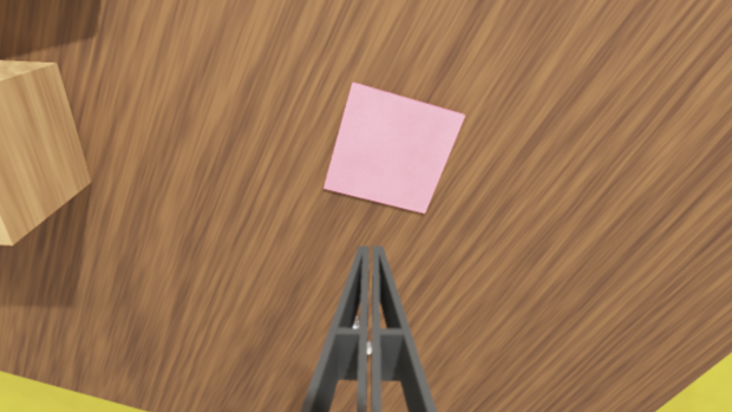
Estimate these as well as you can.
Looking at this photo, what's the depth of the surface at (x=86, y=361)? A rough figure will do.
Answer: 30 centimetres
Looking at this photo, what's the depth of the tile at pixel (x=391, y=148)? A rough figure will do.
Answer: 23 centimetres
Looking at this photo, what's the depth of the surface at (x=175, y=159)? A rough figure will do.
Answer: 23 centimetres
